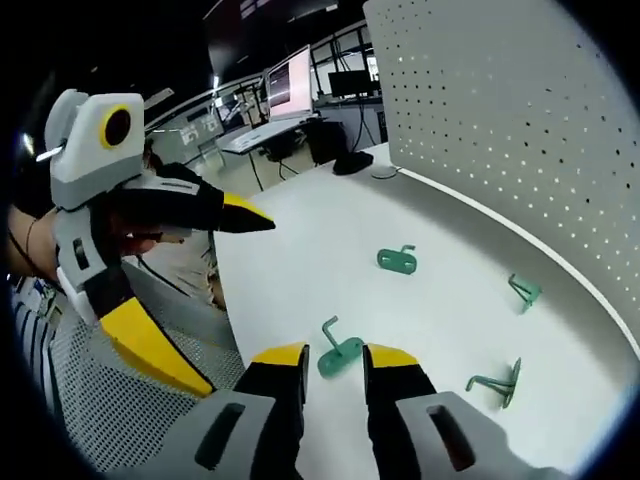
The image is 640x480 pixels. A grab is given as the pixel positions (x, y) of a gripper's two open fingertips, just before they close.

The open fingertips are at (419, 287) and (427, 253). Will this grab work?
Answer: No

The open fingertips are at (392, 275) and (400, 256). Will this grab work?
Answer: Yes

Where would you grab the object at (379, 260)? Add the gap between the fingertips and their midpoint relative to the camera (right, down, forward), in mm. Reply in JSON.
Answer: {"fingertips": [[360, 257], [434, 274]], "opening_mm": 87, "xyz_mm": [70, 22, 224]}

